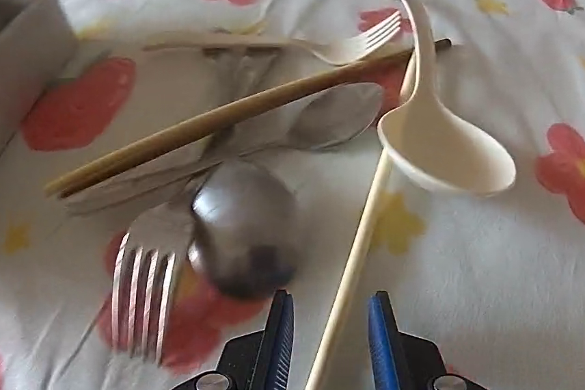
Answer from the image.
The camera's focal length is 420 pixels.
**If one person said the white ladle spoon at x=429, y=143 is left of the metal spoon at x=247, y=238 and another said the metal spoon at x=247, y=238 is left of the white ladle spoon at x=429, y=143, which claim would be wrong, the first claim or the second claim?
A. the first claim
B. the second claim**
A.

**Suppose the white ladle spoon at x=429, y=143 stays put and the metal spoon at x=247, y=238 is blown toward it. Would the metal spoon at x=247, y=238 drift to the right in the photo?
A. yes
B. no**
A.

